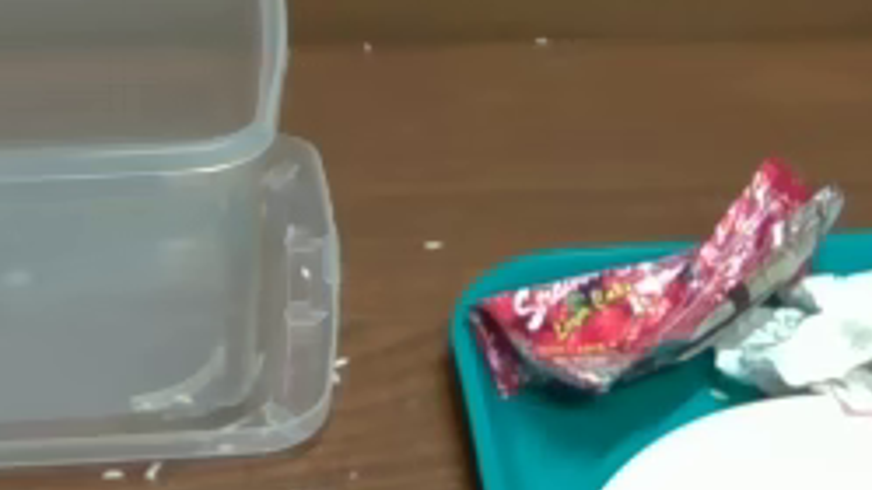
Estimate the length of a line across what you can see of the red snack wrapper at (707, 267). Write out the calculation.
Actual size ≈ 13.1 cm
Endpoints: (494, 372), (837, 205)
Apparent size = √((837 − 494)² + (372 − 205)²) = 381 px
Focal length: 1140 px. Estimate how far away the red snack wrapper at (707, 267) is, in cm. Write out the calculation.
Depth = focal length × actual size ÷ apparent size = 1140 × 13.1 ÷ 381 = 39.2 cm
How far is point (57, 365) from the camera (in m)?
0.376
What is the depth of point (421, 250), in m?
0.442
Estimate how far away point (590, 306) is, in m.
0.373
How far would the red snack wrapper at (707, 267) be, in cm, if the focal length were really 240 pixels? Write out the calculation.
Depth = focal length × actual size ÷ apparent size = 240 × 13.1 ÷ 381 = 8.3 cm
